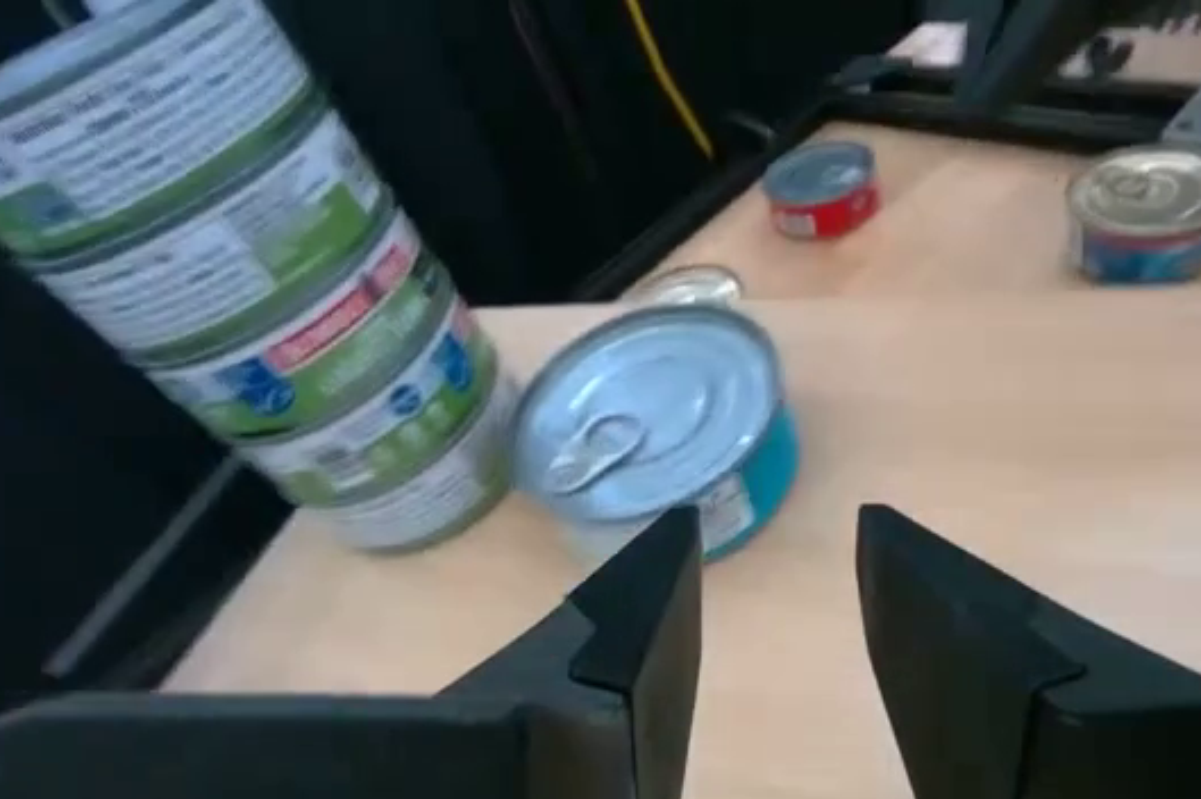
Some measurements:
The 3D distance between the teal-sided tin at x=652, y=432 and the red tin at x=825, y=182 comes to 404 mm.
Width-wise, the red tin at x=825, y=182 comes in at 86 mm.
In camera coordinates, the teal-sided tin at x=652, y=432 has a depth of 208 mm.
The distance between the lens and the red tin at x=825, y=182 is 553 mm.
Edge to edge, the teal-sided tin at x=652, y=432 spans 86 mm.
